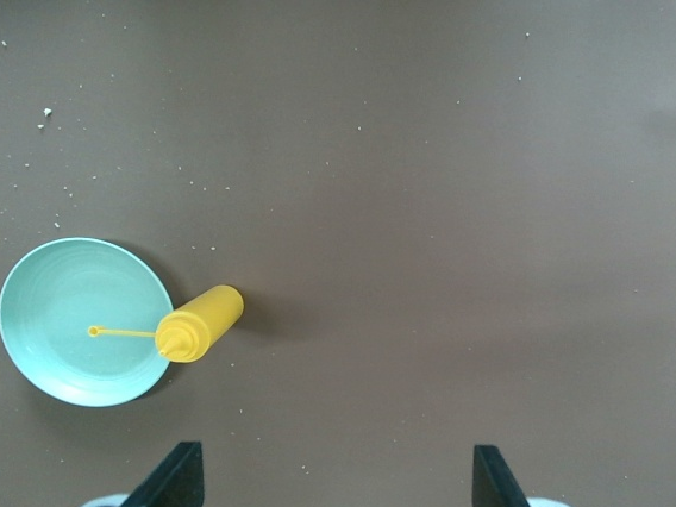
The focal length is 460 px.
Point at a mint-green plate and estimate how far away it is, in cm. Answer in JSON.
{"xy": [73, 285], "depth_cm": 53.3}
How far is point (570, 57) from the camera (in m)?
0.504
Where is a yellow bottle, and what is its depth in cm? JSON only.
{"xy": [186, 333], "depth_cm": 39.5}
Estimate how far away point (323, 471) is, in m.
0.587
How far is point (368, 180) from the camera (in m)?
0.523
